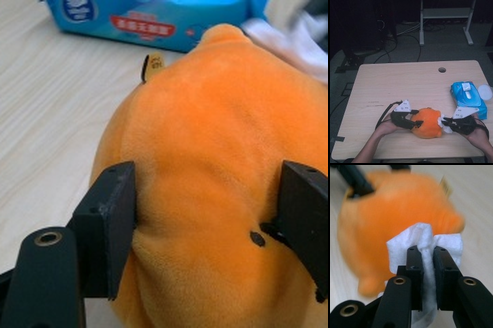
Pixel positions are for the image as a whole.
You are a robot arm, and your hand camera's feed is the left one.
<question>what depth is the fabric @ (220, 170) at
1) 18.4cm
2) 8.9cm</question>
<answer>2</answer>
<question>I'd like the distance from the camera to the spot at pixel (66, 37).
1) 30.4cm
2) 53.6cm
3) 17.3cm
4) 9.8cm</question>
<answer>1</answer>
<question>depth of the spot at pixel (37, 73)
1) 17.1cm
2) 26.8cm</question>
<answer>2</answer>
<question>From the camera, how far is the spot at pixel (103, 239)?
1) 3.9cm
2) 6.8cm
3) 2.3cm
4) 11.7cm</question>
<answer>2</answer>
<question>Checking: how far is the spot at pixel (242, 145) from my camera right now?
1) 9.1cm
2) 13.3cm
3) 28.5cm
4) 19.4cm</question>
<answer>1</answer>
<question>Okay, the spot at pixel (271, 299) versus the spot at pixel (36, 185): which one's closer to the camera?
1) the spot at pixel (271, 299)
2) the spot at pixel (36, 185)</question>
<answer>1</answer>
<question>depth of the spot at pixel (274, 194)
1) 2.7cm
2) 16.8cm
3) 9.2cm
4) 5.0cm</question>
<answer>3</answer>
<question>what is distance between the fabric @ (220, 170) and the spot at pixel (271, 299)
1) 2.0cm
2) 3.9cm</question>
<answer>2</answer>
